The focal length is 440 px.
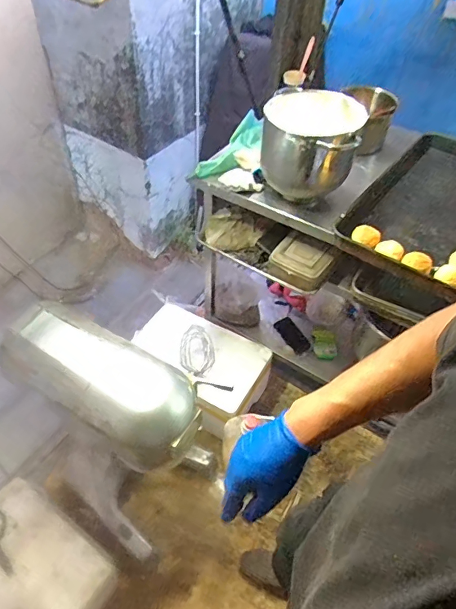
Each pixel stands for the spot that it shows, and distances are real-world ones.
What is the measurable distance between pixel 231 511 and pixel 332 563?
7.60 inches

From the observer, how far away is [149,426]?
32.85 inches

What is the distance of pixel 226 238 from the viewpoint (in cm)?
124.7

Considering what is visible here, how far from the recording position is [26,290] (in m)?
2.512

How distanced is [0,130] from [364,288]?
6.619ft

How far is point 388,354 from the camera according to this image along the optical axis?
504 millimetres

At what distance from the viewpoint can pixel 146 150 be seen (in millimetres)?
2295

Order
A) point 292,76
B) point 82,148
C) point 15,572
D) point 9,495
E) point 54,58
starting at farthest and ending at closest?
point 82,148 → point 54,58 → point 292,76 → point 9,495 → point 15,572

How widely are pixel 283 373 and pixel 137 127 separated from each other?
1403 mm

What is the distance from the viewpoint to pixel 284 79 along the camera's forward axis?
143.2cm

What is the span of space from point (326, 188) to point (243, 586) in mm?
1067

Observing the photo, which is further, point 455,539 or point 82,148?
point 82,148

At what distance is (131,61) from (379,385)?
6.332 feet

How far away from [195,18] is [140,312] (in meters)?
1.494

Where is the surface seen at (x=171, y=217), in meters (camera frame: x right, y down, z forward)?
(-0.345, -0.518, 2.679)

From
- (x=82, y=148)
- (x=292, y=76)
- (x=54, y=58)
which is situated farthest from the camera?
(x=82, y=148)

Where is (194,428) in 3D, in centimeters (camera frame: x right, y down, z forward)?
(-6.8, 24.7, 86.8)

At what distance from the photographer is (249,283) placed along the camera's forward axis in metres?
1.499

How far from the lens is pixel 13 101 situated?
82.82 inches

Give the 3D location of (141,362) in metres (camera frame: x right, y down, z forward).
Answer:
(-0.176, 0.118, 0.878)

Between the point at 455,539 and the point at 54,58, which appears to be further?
the point at 54,58

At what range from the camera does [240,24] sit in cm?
231.5
